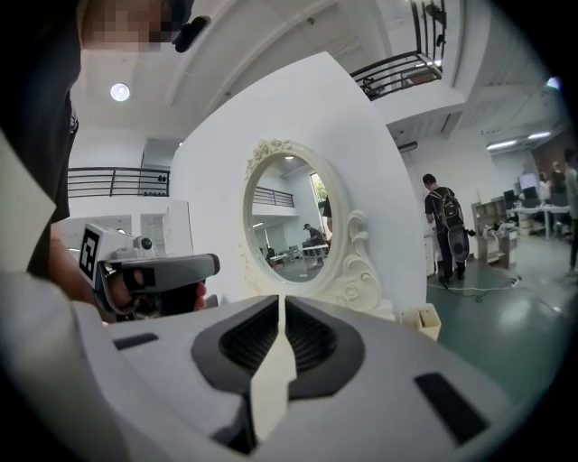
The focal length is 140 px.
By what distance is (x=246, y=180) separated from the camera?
0.652 m

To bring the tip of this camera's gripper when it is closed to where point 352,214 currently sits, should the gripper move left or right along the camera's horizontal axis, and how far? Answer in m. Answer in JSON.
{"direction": "right", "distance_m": 0.204}

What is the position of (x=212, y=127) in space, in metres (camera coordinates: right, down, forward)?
(-0.729, -1.030, 1.075)

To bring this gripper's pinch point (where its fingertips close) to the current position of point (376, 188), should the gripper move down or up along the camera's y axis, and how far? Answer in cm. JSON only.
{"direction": "up", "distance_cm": 17.8}

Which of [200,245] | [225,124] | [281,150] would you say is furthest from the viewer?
[200,245]

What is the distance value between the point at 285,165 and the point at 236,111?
768 mm

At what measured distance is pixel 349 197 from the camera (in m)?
0.391

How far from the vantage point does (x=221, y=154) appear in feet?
3.018

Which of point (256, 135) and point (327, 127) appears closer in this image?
point (327, 127)

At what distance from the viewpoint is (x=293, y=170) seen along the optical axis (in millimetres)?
540

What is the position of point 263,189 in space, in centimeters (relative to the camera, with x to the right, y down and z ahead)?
(-11.3, -20.4, 66.3)

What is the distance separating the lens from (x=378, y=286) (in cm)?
34.3

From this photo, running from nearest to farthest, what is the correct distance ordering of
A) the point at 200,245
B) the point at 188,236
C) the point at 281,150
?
the point at 281,150, the point at 200,245, the point at 188,236

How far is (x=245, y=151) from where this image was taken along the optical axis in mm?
723

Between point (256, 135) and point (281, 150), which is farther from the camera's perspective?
point (256, 135)

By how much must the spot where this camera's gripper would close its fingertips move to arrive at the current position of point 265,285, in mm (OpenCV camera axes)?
(-90, 219, 532)

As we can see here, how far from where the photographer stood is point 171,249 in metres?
1.430

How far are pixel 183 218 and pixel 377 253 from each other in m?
1.943

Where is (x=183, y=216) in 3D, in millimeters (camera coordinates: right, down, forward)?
(-1295, -183, 1495)

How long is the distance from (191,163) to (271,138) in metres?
1.545

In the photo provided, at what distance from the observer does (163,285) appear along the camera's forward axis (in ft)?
0.325

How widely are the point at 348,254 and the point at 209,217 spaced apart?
3.636 feet

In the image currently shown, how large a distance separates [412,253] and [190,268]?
0.497m

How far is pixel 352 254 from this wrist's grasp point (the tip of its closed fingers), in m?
0.352

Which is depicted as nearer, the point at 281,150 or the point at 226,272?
the point at 281,150

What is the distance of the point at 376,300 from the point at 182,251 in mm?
1878

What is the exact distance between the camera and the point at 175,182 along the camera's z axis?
2.187 meters
